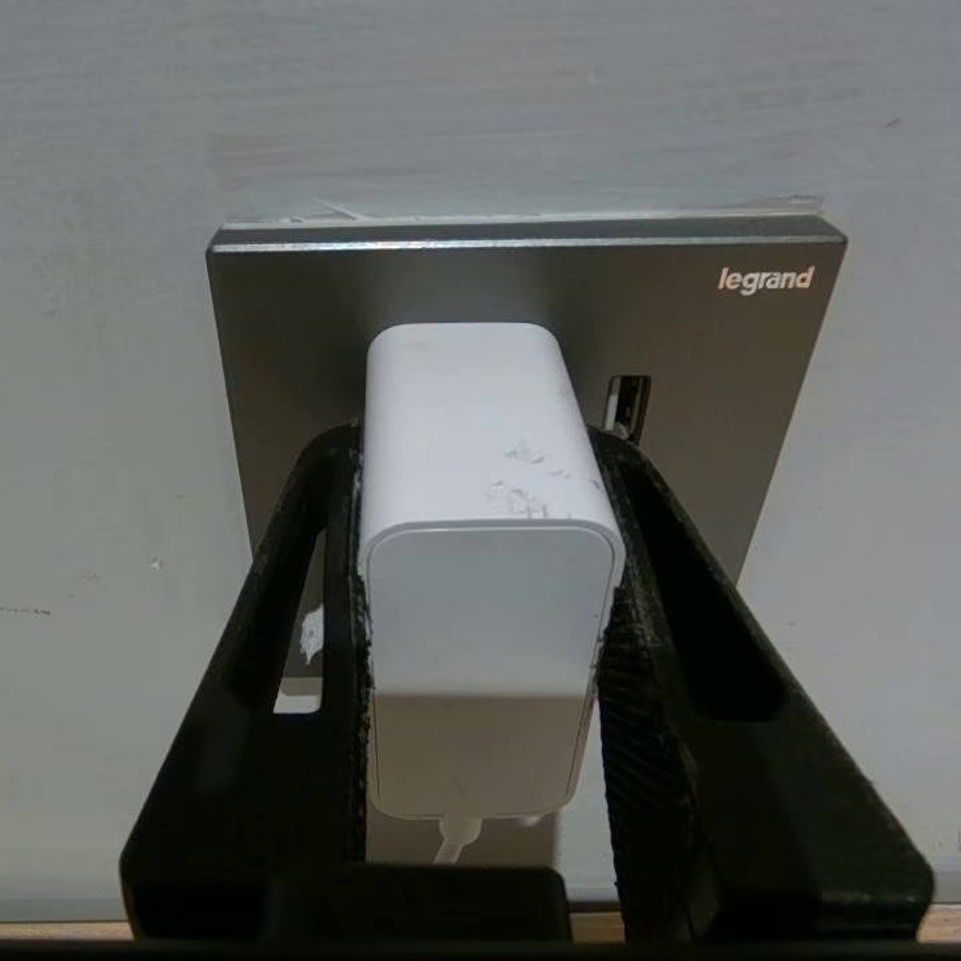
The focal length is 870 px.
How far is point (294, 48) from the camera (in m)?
0.12
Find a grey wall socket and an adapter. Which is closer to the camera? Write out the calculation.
Grey wall socket: at (742, 361), depth ≈ 13.7 cm
Adapter: at (481, 562), depth ≈ 9.8 cm
Depths: 9.8 < 13.7
Closer to the camera: adapter
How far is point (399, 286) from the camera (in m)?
0.13
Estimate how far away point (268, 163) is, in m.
0.13
